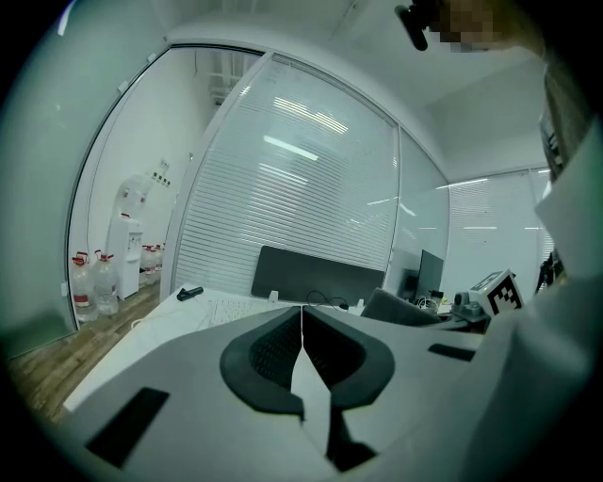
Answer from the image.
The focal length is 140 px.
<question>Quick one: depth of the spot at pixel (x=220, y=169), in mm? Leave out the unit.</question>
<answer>572</answer>
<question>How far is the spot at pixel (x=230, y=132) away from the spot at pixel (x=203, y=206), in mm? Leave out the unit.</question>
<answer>403</answer>
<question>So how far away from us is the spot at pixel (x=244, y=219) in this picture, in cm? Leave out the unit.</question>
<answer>61.9</answer>
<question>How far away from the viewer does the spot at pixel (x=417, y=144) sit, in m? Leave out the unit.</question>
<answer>1.131</answer>
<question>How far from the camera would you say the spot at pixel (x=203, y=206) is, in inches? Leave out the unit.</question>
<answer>21.9</answer>
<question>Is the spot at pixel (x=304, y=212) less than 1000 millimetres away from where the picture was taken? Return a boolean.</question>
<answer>true</answer>
